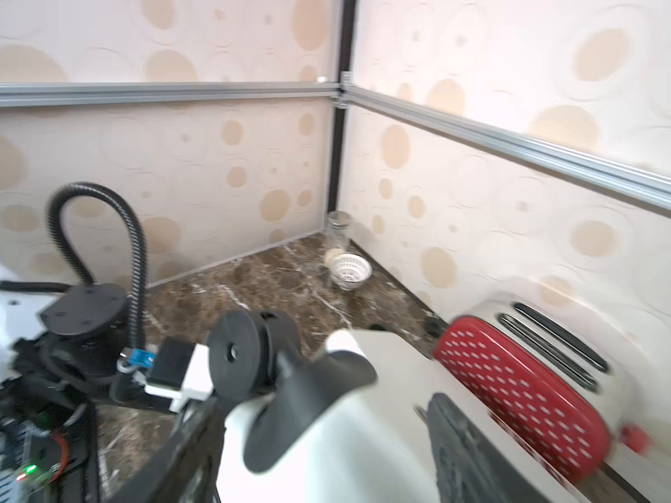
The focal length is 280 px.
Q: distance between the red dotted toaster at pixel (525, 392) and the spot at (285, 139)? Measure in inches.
About 29.7 in.

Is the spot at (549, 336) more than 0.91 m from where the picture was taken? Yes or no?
no

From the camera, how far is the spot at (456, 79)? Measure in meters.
The spot at (456, 79) sits about 0.570 m away.

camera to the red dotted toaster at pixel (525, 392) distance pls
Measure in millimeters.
It's roughly 436 mm from the lens.

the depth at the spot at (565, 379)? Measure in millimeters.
The spot at (565, 379) sits about 415 mm away.

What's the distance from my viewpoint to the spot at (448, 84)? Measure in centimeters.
Around 58.6 cm.

